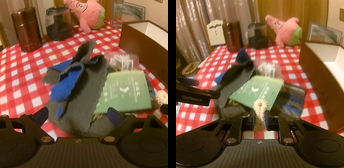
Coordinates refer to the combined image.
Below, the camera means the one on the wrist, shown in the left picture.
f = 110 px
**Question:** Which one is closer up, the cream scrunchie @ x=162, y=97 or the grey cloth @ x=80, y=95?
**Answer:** Pretty sure it's the cream scrunchie.

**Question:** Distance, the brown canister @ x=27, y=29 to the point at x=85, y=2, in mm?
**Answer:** My estimate is 370 millimeters.

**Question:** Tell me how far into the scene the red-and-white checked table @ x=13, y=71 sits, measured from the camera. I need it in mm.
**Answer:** Estimated at 346 millimeters.

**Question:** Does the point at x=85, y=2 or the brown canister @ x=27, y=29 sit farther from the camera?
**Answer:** Probably the point at x=85, y=2.

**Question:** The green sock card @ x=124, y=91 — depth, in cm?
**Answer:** About 22.0 centimeters.

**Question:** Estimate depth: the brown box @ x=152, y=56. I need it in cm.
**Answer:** I'd estimate 30.6 centimeters.

